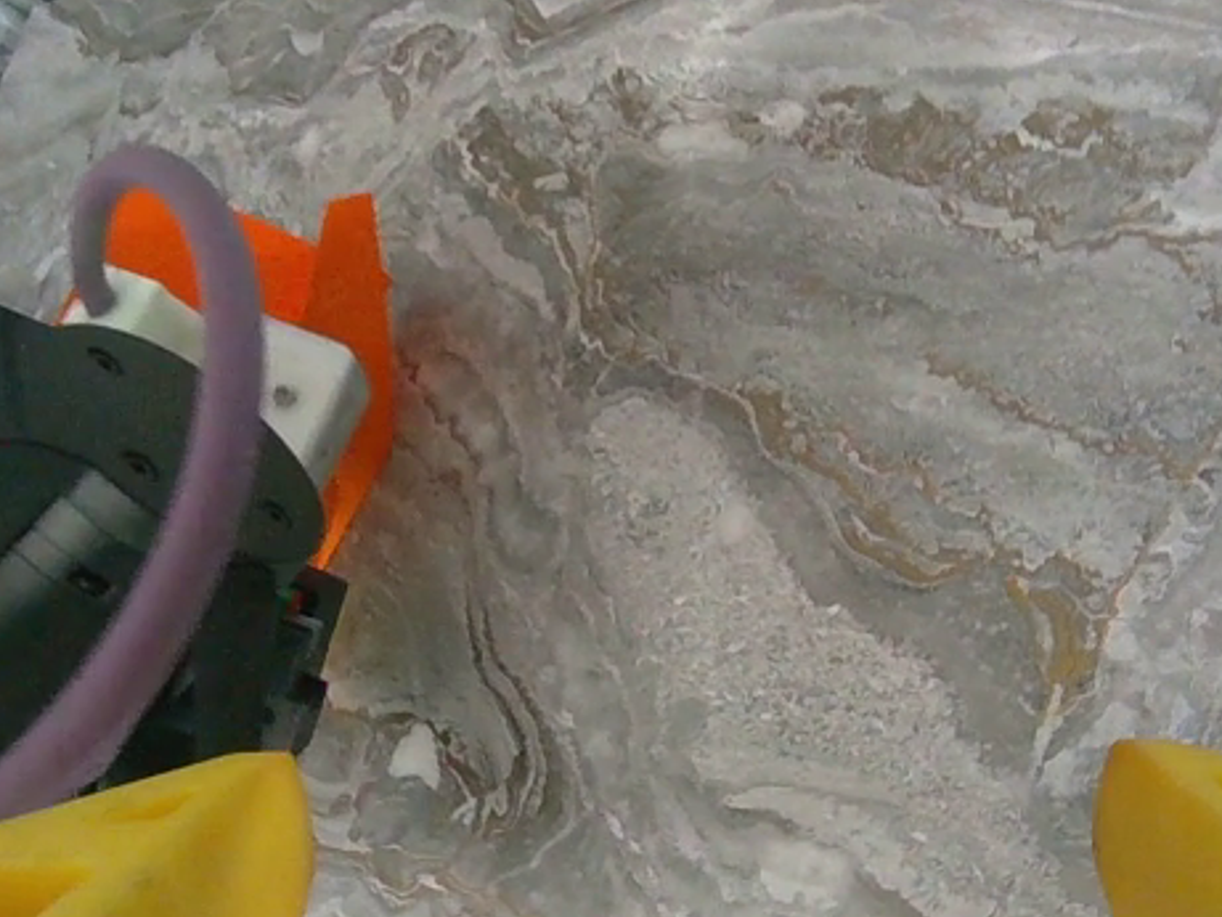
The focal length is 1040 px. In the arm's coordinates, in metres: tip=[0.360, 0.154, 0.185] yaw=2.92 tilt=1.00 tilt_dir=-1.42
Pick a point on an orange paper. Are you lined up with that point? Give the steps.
Orange paper: at (351, 287)
Where the gripper would land if lowered vertically: (1081, 863)
Error right in the picture ≈ -0.233 m
Error up in the picture ≈ 0.212 m
Picture right, in the arm's axes = (cos(yaw), sin(yaw)) = (cos(2.92), sin(2.92)) = (-0.976, 0.220)
Picture up, in the arm's axes = (-sin(yaw), cos(yaw)) = (-0.220, -0.976)
Move = error right * picture right + error up * picture up = -0.233 * (-0.976, 0.220) + 0.212 * (-0.220, -0.976) = (0.181, -0.258) m
Goal = tip + move = (0.360, 0.154) + (0.181, -0.258) = (0.541, -0.104) m
Length of the move = sqrt(0.181^2 + (-0.258)^2) = 0.315 m
Lined up (within 0.02 m)? 0.315 >= 0.02, so no
